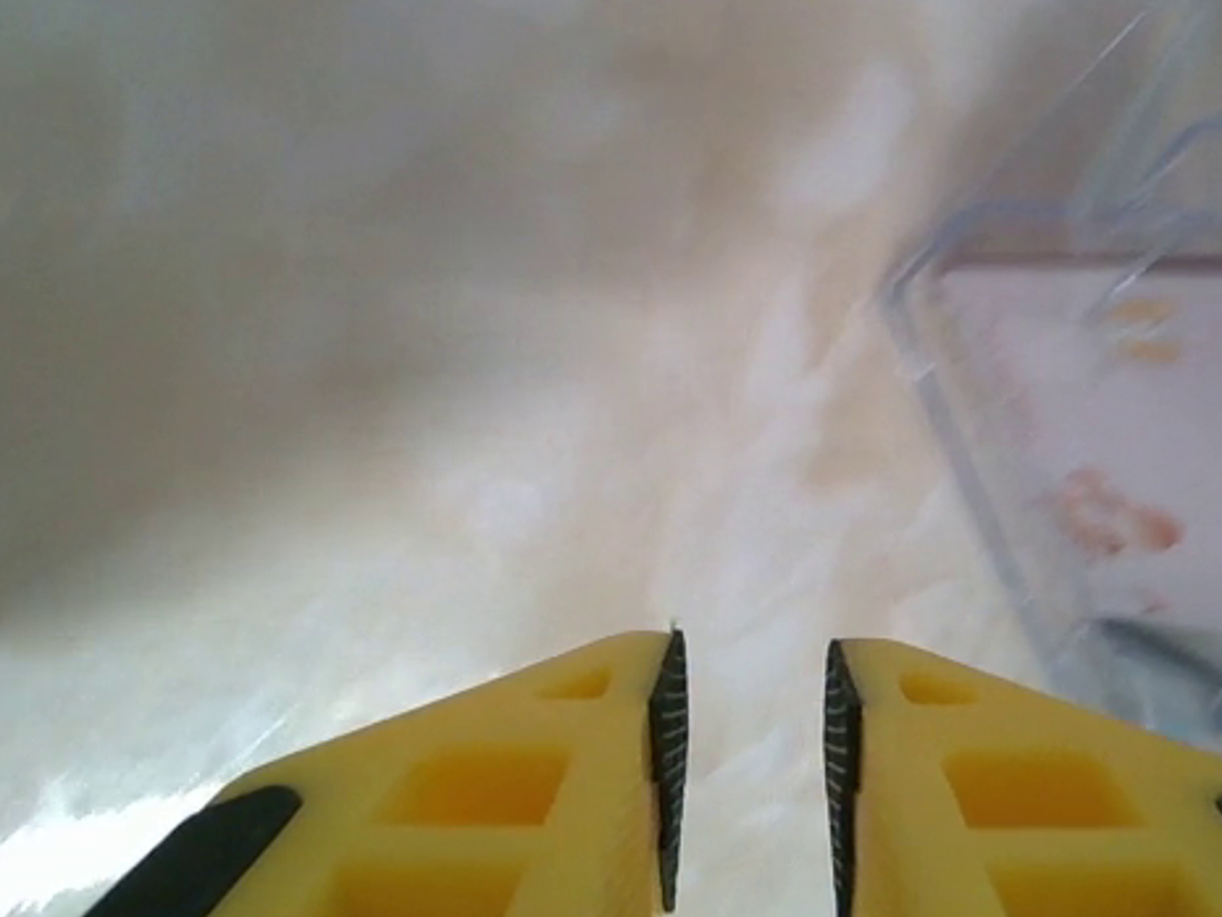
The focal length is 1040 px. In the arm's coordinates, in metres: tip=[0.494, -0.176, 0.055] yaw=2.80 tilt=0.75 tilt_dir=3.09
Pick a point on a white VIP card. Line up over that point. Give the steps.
White VIP card: pixel (1191, 416)
Spot straight below the gripper: (549, 541)
Gap right in the image ≈ 0.084 m
Gap up in the image ≈ 0.005 m
Image right, in the arm's axes = (cos(yaw), sin(yaw)) = (cos(2.80), sin(2.80)) = (-0.942, 0.335)
Image up, in the arm's axes = (-sin(yaw), cos(yaw)) = (-0.335, -0.942)
Move = gap right * image right + gap up * image up = 0.084 * (-0.942, 0.335) + 0.005 * (-0.335, -0.942) = (-0.081, 0.023) m
Goal = tip + move = (0.494, -0.176) + (-0.081, 0.023) = (0.413, -0.153) m
Length of the move = sqrt((-0.081)^2 + 0.023^2) = 0.084 m
Lined up to begin with (within 0.02 m)? 0.084 >= 0.02, so no
